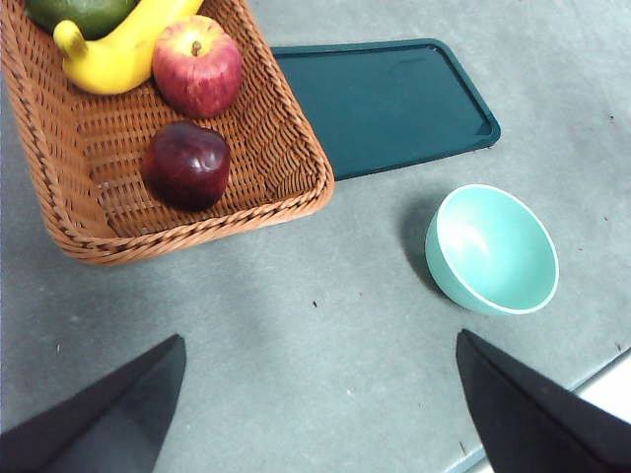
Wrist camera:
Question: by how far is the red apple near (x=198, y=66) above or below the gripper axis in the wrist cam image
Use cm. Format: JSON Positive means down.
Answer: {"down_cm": -7.3}

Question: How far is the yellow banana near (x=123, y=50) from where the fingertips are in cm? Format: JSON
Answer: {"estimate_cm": 31.4}

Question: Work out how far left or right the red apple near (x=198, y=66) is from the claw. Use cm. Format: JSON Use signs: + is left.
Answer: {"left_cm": 9.5}

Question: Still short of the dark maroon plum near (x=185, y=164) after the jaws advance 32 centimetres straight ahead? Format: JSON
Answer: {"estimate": false}

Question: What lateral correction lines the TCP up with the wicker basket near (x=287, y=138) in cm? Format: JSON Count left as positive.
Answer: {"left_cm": 3.0}

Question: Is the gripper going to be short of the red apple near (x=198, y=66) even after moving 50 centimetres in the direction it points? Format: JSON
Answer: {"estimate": false}

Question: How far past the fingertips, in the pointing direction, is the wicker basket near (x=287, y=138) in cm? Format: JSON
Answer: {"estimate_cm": 26.9}

